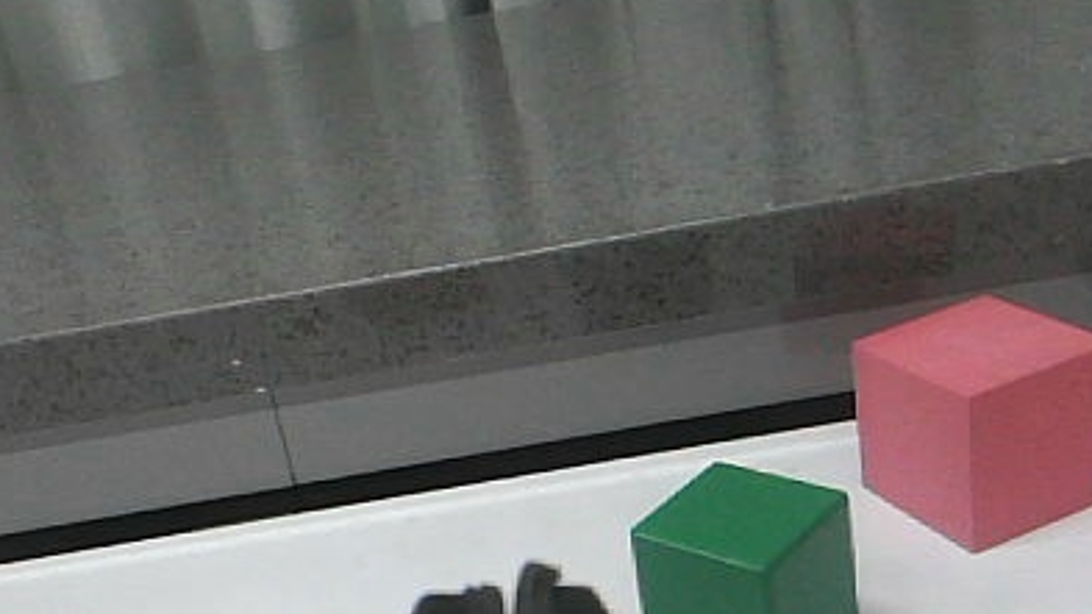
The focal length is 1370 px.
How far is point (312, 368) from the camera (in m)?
0.534
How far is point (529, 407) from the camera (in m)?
0.555
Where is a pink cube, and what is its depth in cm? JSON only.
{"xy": [982, 395], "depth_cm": 43.7}
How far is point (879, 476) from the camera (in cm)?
49.4
